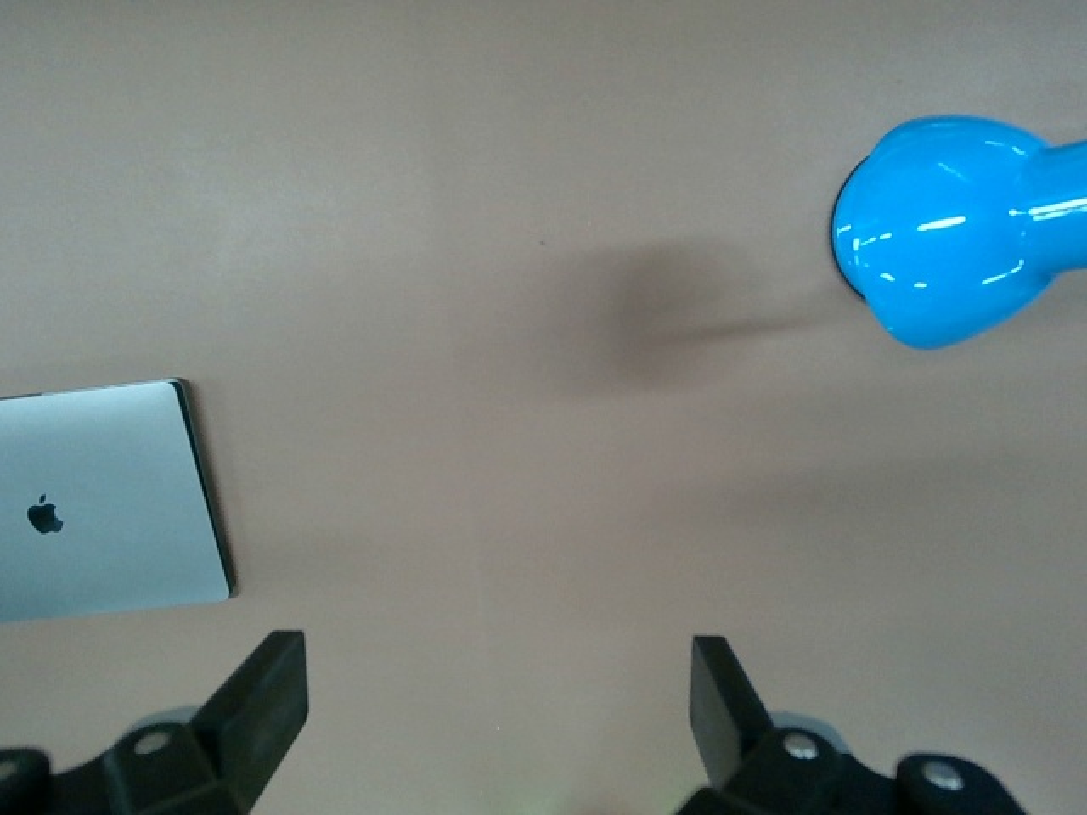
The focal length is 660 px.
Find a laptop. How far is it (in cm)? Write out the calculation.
Position in the image: (107, 517)
Edge pixels: (95, 388), (118, 610)
Apparent size = sqrt((118 - 95)**2 + (610 - 388)**2) = 223 px
Physical size ~ 21.1 cm
Depth = focal length * physical size / apparent size = 660 * 21.1 / 223 = 62.4 cm
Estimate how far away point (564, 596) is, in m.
0.613
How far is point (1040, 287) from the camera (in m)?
0.316
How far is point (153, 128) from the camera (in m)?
0.536
